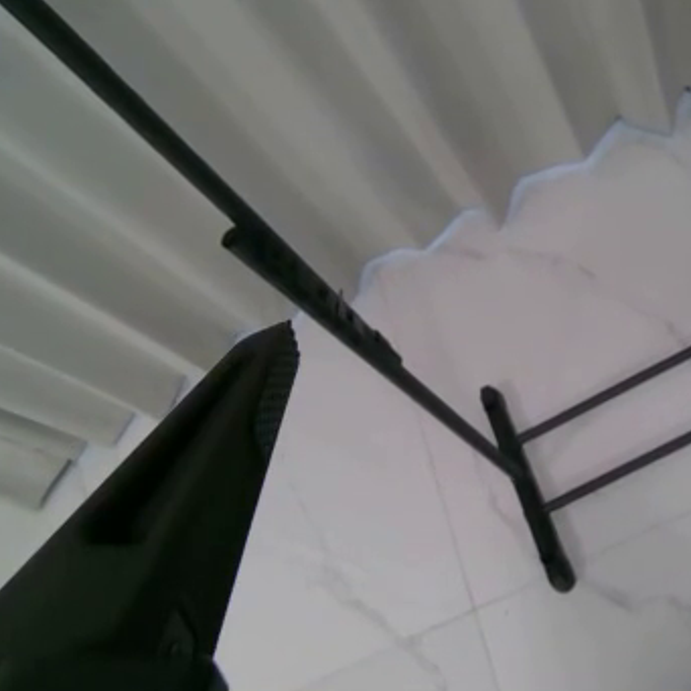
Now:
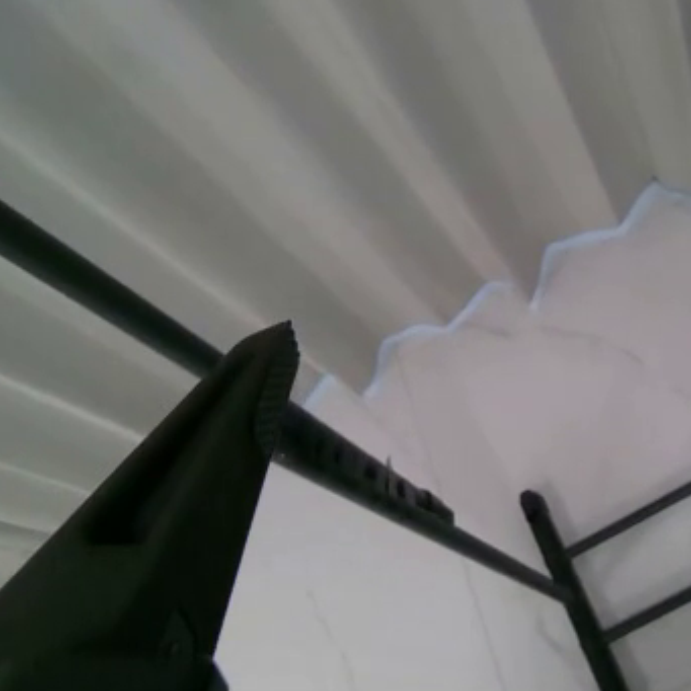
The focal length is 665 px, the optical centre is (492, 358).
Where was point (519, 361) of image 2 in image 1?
[488, 279]
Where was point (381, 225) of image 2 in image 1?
[363, 145]
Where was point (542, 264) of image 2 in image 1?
[513, 195]
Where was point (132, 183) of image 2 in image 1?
[139, 88]
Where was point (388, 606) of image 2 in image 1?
[360, 490]
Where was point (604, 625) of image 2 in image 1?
[547, 498]
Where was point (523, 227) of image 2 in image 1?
[495, 156]
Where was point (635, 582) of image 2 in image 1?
[576, 462]
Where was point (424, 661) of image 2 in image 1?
[389, 534]
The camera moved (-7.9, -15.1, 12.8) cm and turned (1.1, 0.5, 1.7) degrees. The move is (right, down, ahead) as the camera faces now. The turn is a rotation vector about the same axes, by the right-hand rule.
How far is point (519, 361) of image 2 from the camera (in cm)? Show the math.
In image 1: (488, 279)
Lens distortion: small
With the camera's turn undone = (488, 279) rotated by (-1.1, -0.5, -1.7) degrees = (480, 292)
Disparity in y = 292 - 361 = -69 px
Pixels from centre = 292 - 358 = -66 px
Depth = (focal length * move down - pixels from centre * move ahead) / disparity = (665 * (-15.1) - (-66) * 12.8) / (-69) = (-10041.5 - (-844.8)) / (-69) = -9196.7 / (-69) = 133.3 cm
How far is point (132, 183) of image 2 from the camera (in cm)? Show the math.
In image 1: (139, 88)
Lens distortion: small
With the camera's turn undone = (139, 88) rotated by (-1.1, -0.5, -1.7) degrees = (127, 112)
Disparity in y = 112 - 183 = -71 px
Pixels from centre = 112 - 358 = -246 px
Depth = (focal length * move down - pixels from centre * move ahead) / disparity = (665 * (-15.1) - (-246) * 12.8) / (-71) = (-10041.5 - (-3148.8)) / (-71) = -6892.7 / (-71) = 97.1 cm
